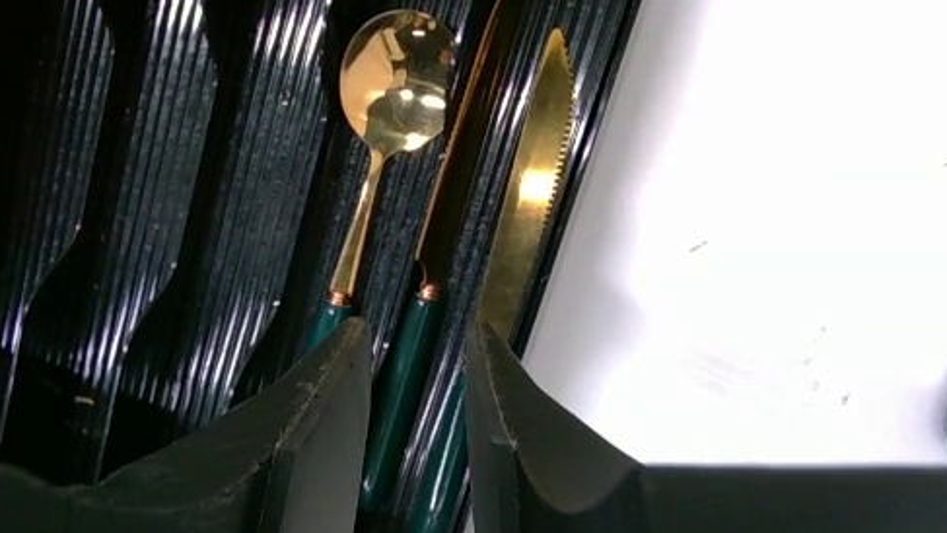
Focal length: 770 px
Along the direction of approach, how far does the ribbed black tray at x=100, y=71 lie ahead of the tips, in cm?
14.6
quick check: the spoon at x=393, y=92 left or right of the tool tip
left
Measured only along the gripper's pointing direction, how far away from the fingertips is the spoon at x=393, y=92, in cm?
10.3
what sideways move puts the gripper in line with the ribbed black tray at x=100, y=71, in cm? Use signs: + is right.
-12.3
